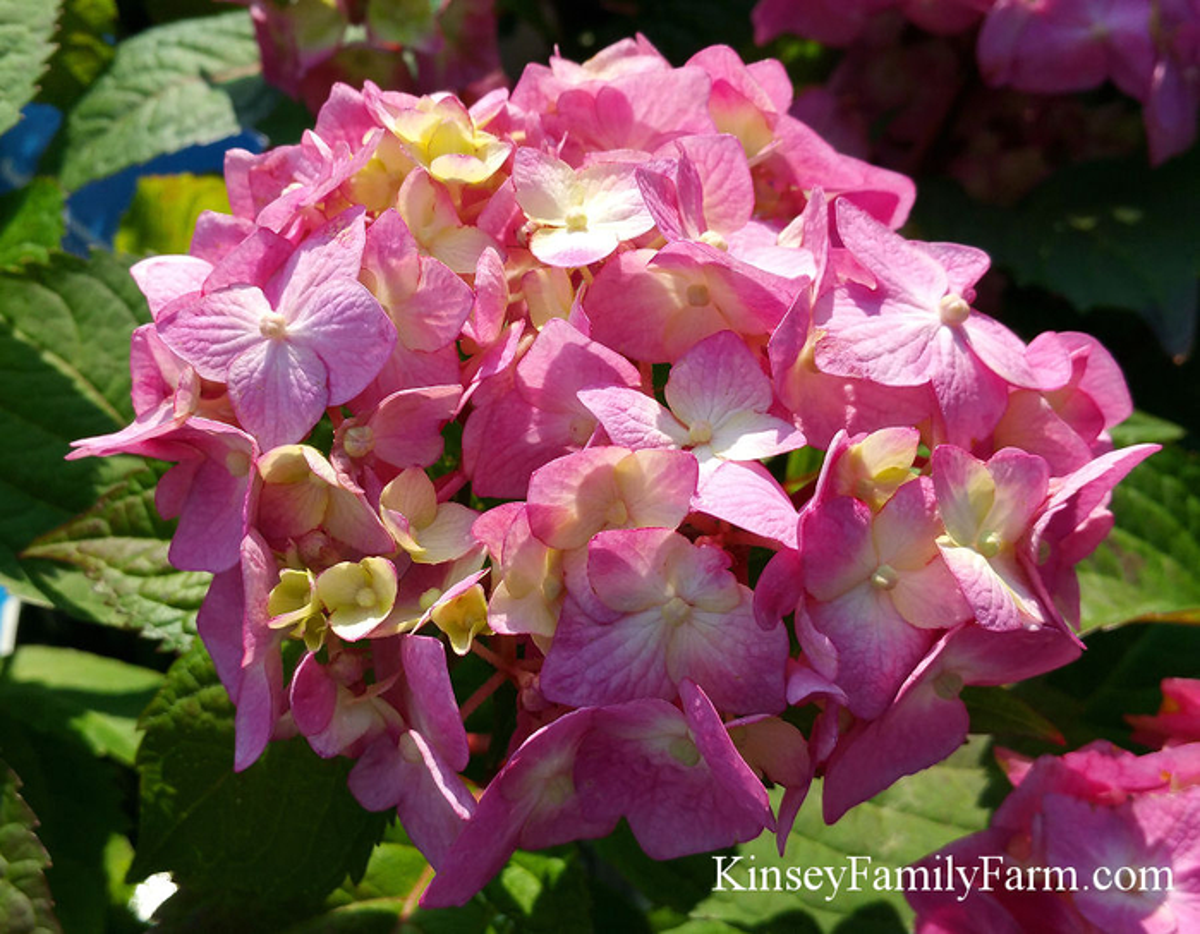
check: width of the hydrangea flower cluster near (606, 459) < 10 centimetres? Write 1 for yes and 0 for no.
0
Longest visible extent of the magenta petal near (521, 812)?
4 centimetres
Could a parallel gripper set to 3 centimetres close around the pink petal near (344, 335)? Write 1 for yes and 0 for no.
1
